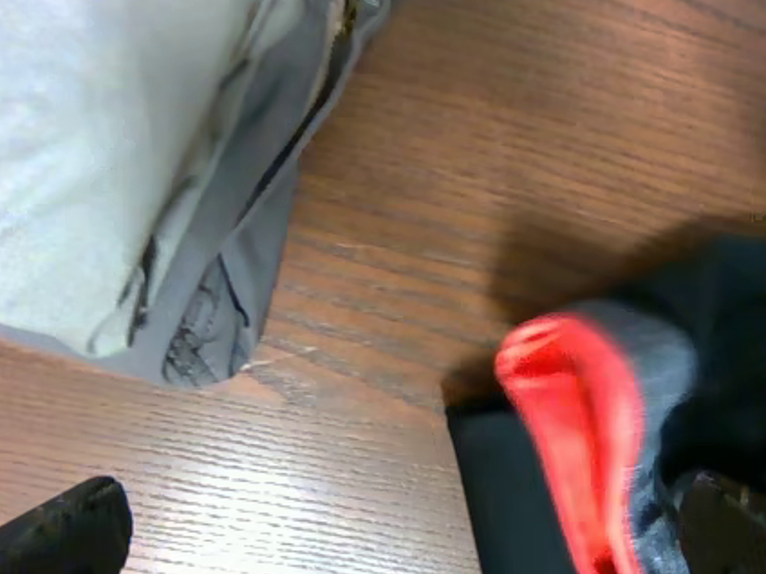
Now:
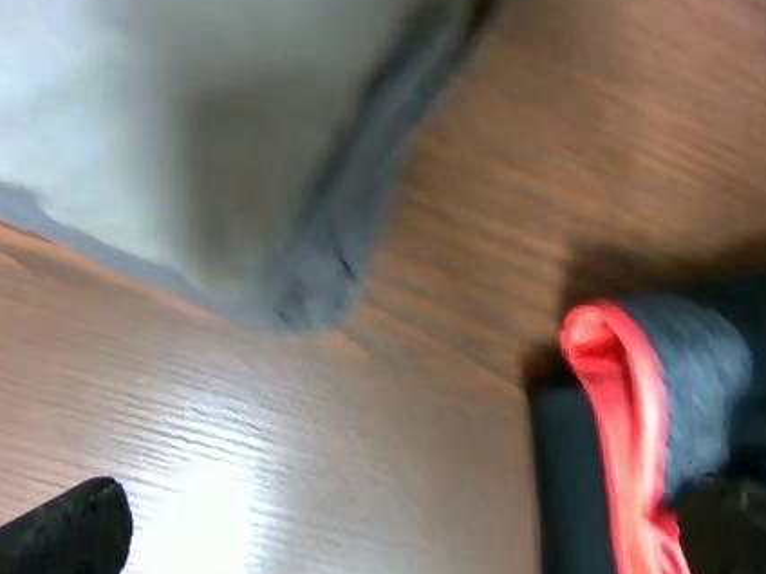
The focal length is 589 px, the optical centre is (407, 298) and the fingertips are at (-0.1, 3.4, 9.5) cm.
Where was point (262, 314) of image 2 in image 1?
[154, 369]
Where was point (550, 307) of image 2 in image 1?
[462, 332]
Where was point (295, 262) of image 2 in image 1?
[179, 311]
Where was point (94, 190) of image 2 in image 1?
out of view
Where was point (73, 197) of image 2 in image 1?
out of view
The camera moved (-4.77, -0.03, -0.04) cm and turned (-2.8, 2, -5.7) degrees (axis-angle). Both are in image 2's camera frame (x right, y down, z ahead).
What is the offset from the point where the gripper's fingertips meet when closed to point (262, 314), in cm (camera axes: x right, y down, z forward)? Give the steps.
Match in image 1: (154, 369)
Lens distortion: small
Corrected for the turn = (154, 369) rotated by (2.8, -2, 5.7) degrees = (126, 314)
Shift in x = 126 − 262 = -136 px
Pixels from centre = 126 − 407 = -281 px
Depth = (focal length × move right − pixels from centre × move ahead) ÷ shift = (589 × (-4.77) − (-281) × (-0.04)) ÷ (-136) = (-2809.53 − 11.24) ÷ (-136) = -2820.77 ÷ (-136) = 20.7 cm
Right of the camera = (x − centre x) × depth ÷ focal length = (262 − 407) × 20.7 ÷ 589 = -5.1 cm
Down from the camera = (y − centre y) × depth ÷ focal length = (314 − 298) × 20.7 ÷ 589 = 0.6 cm
From the fingertips = (right, down, depth) − fingertips = (-5.1, 0.6, 20.7) − (-0.1, 3.4, 9.5) = (-5.0, -2.8, 11.2) cm
Between the fingers? no
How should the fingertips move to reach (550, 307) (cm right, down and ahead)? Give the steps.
Match in image 1: (462, 332)
Lens distortion: small
Corrected for the turn = (462, 332) rotated by (2.8, -2, 5.7) degrees = (439, 307)
Shift in x = 439 − 550 = -111 px
Pixels from centre = 439 − 407 = 32 px
Depth = (focal length × move right − pixels from centre × move ahead) ÷ shift = (589 × (-4.77) − 32 × (-0.04)) ÷ (-111) = (-2809.53 − (-1.28)) ÷ (-111) = -2808.25 ÷ (-111) = 25.3 cm
Right of the camera = (x − centre x) × depth ÷ focal length = (550 − 407) × 25.3 ÷ 589 = 6.1 cm
Down from the camera = (y − centre y) × depth ÷ focal length = (307 − 298) × 25.3 ÷ 589 = 0.4 cm
From the fingertips = (right, down, depth) − fingertips = (6.1, 0.4, 25.3) − (-0.1, 3.4, 9.5) = (6.2, -3.0, 15.8) cm
Between the fingers? no
